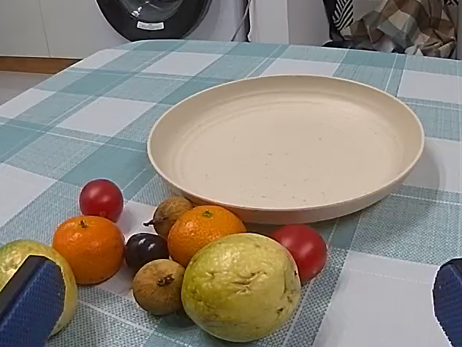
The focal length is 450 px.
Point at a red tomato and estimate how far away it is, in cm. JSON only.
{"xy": [303, 241], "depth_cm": 21.4}
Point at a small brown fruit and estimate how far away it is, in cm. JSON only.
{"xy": [156, 288], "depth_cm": 19.7}
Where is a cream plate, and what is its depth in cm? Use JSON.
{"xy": [278, 149], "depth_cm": 33.7}
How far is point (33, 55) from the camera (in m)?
1.933
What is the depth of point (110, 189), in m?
0.270
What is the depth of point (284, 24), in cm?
134.1
